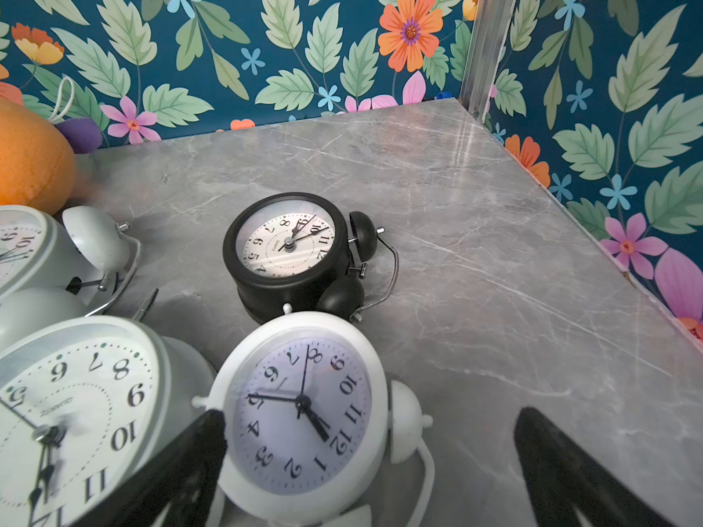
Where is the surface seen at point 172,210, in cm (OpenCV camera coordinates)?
(-17.1, -4.8, 28.7)

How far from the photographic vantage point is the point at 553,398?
0.563 feet

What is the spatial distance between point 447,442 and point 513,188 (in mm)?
238

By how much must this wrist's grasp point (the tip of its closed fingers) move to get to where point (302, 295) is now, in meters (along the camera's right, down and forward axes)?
(-0.032, -0.031, 0.078)

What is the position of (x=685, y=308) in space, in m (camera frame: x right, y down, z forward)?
(0.262, 0.033, 0.222)

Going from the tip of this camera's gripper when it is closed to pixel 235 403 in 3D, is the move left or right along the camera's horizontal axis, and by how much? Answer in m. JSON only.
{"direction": "left", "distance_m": 0.053}

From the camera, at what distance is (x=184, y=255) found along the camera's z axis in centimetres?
25.0

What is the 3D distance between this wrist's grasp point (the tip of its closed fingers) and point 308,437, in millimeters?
36

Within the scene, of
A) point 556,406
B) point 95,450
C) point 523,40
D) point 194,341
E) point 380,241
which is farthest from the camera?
point 523,40

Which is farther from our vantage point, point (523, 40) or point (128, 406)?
point (523, 40)

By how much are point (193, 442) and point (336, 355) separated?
0.237 feet

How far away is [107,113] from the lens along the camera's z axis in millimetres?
358

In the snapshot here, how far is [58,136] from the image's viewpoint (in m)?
0.262

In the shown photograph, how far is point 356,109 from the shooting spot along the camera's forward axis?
408 millimetres

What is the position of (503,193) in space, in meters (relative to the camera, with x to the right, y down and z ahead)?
(0.153, -0.066, 0.290)

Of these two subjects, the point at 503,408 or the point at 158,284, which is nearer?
the point at 503,408

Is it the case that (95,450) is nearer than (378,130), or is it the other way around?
(95,450)

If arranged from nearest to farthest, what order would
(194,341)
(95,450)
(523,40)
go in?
1. (95,450)
2. (194,341)
3. (523,40)

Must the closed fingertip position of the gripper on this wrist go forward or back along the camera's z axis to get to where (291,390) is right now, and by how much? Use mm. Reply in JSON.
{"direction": "forward", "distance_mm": 36}

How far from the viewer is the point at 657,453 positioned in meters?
0.153

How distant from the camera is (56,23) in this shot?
29.9 cm

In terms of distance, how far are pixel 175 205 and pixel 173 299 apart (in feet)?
0.359

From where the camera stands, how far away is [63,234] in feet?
0.669

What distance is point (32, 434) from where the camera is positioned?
4.68 inches

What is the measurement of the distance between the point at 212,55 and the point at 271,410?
37.1 cm

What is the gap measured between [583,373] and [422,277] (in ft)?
0.377

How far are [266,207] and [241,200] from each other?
103 mm
